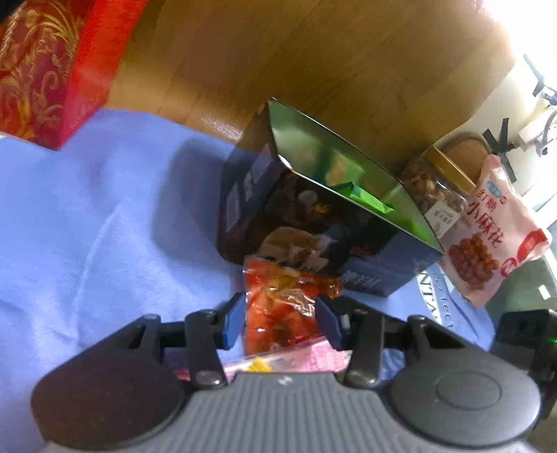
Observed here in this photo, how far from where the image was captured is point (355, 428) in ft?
0.141

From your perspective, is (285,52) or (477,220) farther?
(477,220)

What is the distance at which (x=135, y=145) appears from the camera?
178 millimetres

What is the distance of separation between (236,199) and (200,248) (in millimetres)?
41

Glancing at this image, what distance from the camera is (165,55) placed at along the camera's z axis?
192mm

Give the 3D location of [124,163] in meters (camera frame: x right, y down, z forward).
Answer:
(-0.122, -0.057, 0.162)

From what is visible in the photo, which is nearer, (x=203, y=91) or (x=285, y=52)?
(x=285, y=52)

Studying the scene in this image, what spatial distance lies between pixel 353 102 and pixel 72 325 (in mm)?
331

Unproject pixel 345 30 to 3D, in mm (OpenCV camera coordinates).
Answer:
(62, -215, 196)

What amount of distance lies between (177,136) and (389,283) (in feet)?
0.816

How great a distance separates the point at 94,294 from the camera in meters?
0.102

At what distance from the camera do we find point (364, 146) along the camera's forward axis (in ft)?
1.074

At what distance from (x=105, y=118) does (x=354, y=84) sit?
264 millimetres

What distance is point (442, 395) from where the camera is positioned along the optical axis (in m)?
0.047

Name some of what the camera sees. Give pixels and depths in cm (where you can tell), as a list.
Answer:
- green wrapper (369,200)
- crinkled orange-red translucent plastic packet (282,310): 15.4 cm
- blue cloth (104,216): 12.8 cm
- pink snack bag (494,230): 34.6 cm

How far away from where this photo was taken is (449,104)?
26.6 cm

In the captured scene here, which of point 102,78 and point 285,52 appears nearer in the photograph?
point 102,78

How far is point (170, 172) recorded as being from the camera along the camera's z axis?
0.613 ft
